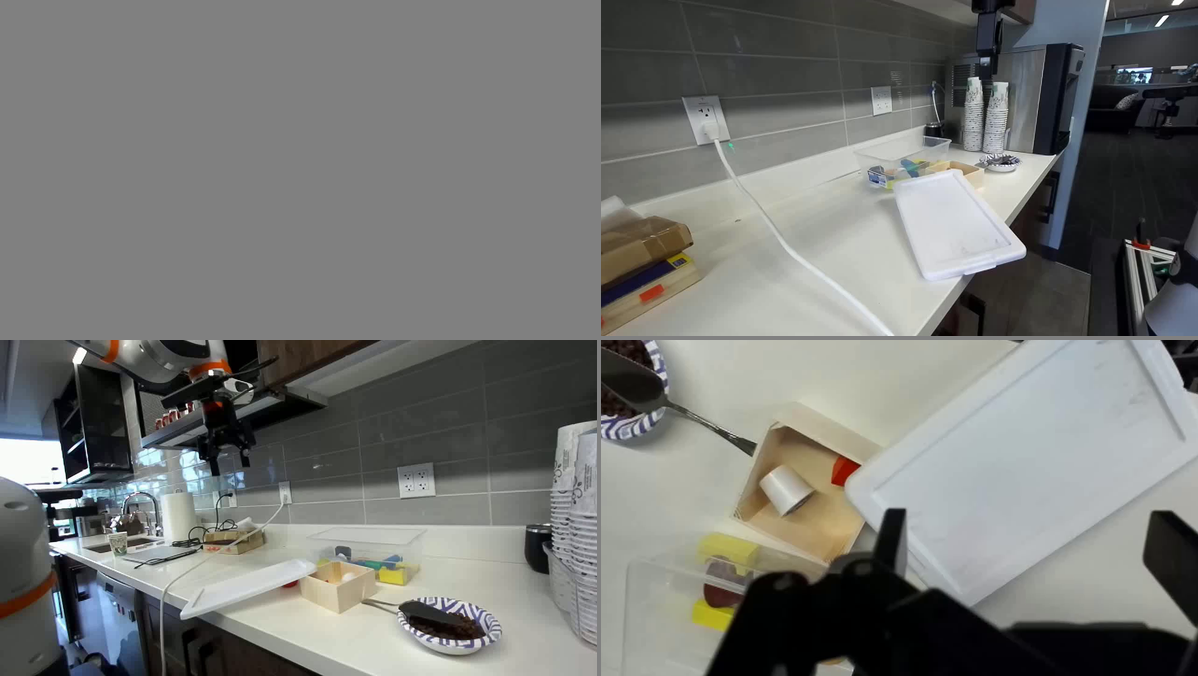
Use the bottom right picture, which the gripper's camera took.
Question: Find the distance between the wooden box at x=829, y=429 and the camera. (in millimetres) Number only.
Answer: 479

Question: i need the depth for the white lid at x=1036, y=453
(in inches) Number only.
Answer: 17.6

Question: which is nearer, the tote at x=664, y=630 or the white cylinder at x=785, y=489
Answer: white cylinder

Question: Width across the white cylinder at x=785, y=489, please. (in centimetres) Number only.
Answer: 4.0

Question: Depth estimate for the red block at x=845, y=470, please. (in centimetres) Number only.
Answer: 48.0

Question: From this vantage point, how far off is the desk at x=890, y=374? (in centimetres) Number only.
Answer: 47.6

